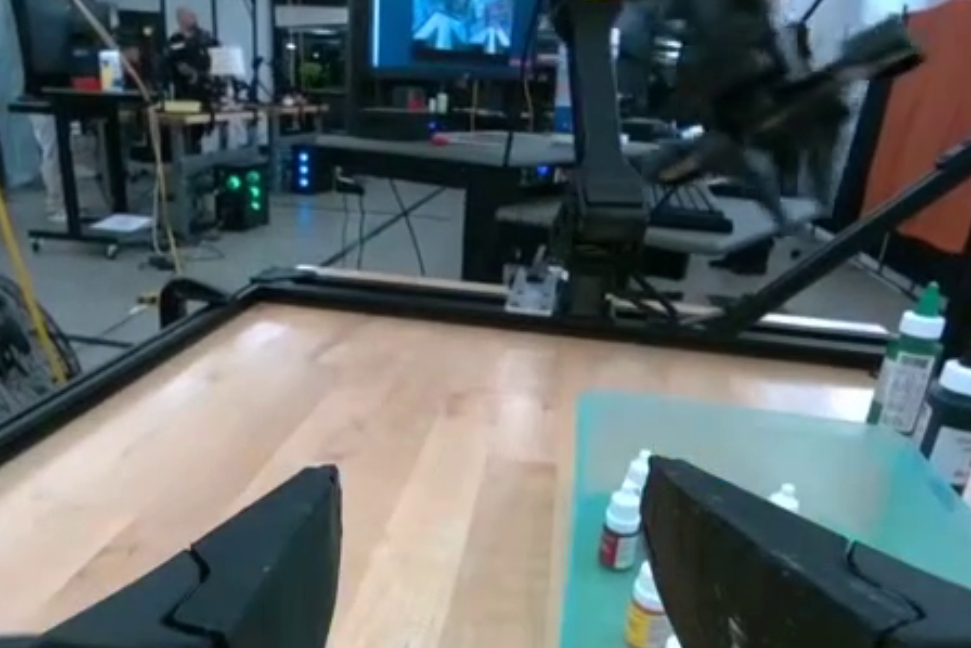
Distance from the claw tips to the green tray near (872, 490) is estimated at 40.7 cm.
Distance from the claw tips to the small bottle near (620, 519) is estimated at 28.7 cm.
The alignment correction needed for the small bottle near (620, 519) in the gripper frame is 9.5 cm to the right and 15.2 cm down.
